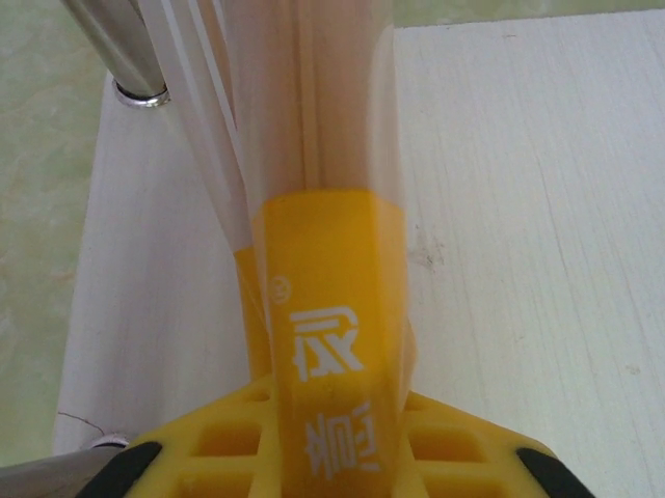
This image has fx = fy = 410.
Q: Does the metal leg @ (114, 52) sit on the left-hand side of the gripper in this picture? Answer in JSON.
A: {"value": true}
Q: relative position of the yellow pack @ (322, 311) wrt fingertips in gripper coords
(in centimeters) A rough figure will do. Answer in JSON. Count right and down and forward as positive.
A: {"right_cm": 0, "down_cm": -4, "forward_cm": -3}
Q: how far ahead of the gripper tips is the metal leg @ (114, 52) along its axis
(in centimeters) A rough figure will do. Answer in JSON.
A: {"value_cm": 10}
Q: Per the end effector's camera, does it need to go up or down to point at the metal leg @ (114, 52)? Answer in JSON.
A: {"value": "up"}
